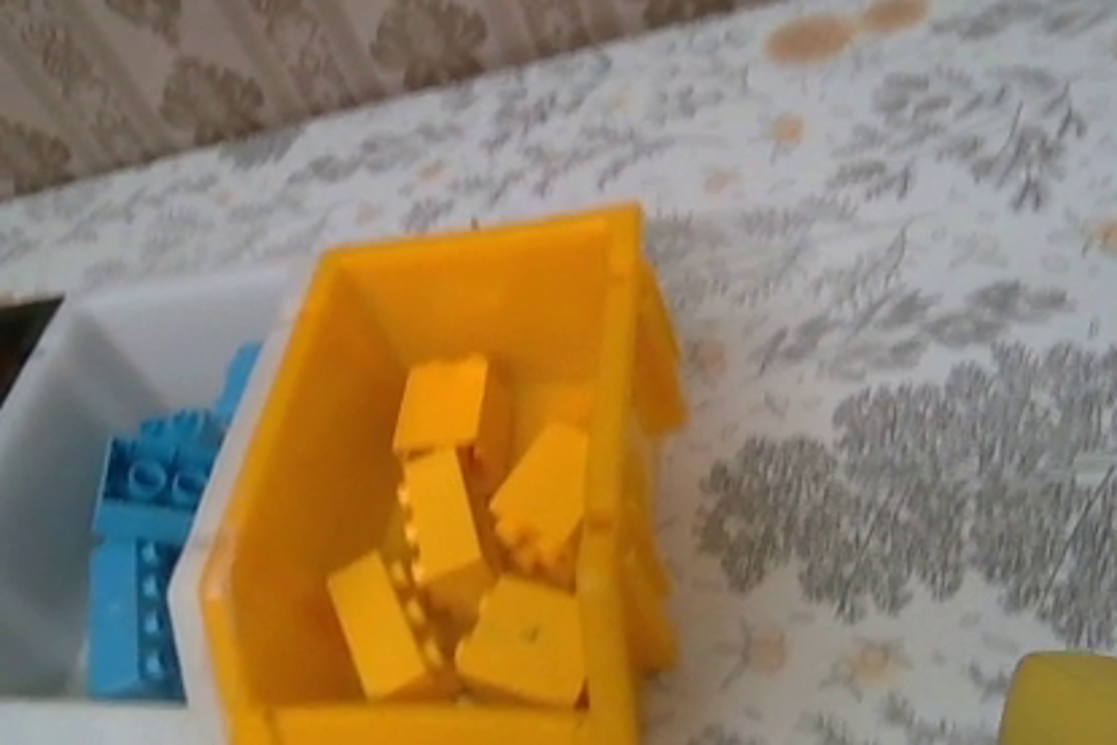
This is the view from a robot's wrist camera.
Would the orange lego seen at [442, 533] slide through a gap that the yellow bin seen at [555, 297] only barely fits through?
A: yes B: no
Answer:
A
Shooting from very close at one fixed distance, which of the orange lego seen at [442, 533] or the yellow bin seen at [555, 297] would need more photos stitched together to cover all of it?
A: the orange lego B: the yellow bin
Answer:
B
